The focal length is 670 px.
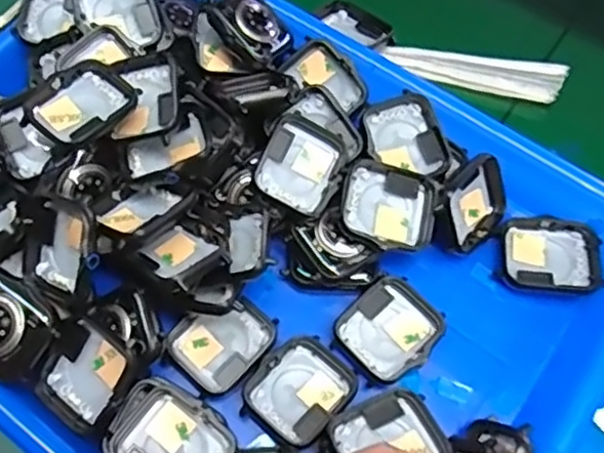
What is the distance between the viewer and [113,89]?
0.301 meters

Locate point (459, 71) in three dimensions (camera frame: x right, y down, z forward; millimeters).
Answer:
(88, -87, 382)

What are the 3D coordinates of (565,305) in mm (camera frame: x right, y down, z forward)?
(121, 37, 320)

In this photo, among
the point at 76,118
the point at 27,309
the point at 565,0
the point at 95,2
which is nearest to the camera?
the point at 27,309

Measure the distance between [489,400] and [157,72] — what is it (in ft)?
0.692

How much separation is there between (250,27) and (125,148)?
0.305 ft

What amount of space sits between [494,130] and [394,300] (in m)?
0.098

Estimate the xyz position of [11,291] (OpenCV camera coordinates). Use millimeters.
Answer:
(-120, 27, 266)

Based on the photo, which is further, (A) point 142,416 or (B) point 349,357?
(B) point 349,357

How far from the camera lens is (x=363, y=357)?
0.986ft

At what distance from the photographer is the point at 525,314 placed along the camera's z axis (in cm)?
32.1

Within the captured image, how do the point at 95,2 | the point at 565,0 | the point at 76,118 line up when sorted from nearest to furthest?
the point at 76,118 → the point at 95,2 → the point at 565,0

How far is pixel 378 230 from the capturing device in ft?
1.022

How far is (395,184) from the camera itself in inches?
12.51

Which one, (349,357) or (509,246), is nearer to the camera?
(349,357)

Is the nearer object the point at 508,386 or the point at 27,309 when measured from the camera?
the point at 27,309

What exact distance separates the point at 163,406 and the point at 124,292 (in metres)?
0.052

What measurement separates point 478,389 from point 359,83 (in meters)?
0.159

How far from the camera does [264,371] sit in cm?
29.2

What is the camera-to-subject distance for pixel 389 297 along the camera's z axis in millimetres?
315

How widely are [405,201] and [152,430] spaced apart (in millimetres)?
153

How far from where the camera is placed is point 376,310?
1.026 ft

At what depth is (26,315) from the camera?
0.264 meters
